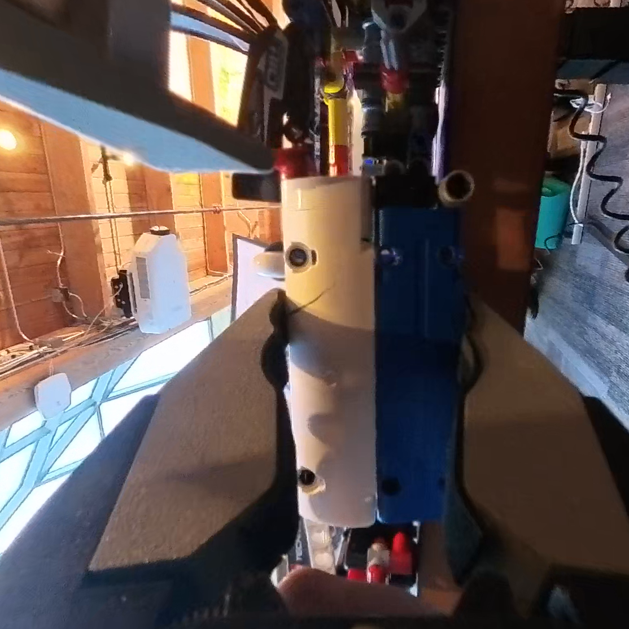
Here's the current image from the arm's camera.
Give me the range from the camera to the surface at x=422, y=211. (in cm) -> Looks like 11.4 centimetres.
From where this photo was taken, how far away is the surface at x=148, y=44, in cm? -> Roughly 12.9 centimetres.
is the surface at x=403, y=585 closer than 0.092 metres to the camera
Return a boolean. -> False
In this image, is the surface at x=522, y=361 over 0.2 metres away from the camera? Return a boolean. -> False
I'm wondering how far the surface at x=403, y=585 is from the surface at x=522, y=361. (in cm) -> That's roughly 11.7 centimetres.
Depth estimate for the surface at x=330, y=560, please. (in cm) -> Depth: 15.8 centimetres.
